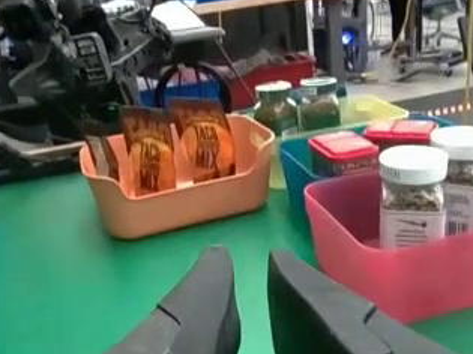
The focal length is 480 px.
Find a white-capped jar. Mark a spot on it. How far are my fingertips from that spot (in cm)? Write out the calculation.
Where the fingertips would meet: at (253, 266), depth ≈ 10.9 cm
White-capped jar: at (413, 165), depth ≈ 33.1 cm
Forward = object depth - fingertip depth = 33.1 - 10.9 = 22.2 cm
Right of the fingertips ≈ 13.2 cm
Down from the fingertips ≈ -3.2 cm
Straight-line distance = √(forward² + right² + down²) = √(22.2² + 13.2² + (-3.2)²) = 26.0 cm
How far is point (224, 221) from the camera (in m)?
0.536
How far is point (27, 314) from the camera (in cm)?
41.8
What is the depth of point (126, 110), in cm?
53.2
